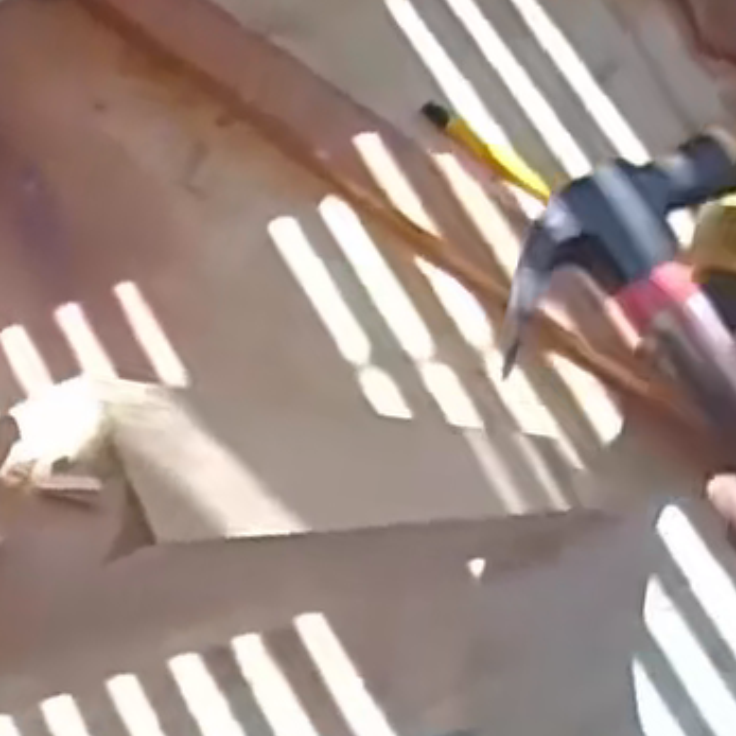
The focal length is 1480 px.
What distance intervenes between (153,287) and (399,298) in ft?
0.366

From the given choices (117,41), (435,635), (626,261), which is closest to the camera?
(626,261)

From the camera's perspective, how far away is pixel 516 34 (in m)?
0.698

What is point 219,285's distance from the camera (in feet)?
2.195

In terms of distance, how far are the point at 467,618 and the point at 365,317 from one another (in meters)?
0.142

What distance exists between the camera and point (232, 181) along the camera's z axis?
68.3 cm

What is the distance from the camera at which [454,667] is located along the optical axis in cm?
62.6

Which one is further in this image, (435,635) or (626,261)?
(435,635)

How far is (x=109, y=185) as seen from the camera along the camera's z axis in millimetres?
682

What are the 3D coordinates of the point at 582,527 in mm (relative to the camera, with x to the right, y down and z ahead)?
(90, 67, 631)

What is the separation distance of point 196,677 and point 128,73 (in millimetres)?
281

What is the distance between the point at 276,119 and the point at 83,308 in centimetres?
12.1

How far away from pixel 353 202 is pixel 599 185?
0.135 m

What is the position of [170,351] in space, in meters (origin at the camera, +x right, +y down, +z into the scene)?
(-0.088, -0.008, 0.657)

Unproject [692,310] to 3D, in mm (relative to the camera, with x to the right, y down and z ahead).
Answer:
(122, -22, 563)

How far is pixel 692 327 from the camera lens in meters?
0.560

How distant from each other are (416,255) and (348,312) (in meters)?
0.040

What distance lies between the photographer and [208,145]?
68.7 cm

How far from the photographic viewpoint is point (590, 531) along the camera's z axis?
0.630 meters

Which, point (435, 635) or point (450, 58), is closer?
point (435, 635)

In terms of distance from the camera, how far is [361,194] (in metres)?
0.665

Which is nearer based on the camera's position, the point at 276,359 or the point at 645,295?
the point at 645,295

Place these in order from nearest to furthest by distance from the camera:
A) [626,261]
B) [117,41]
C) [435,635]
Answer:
1. [626,261]
2. [435,635]
3. [117,41]
